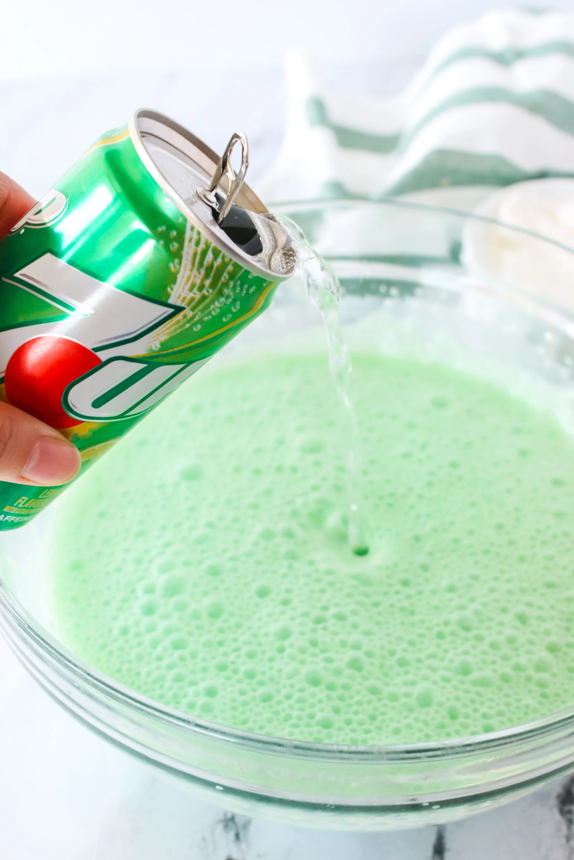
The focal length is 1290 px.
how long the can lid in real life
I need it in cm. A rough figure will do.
~5 cm

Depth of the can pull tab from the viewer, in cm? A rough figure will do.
~32 cm

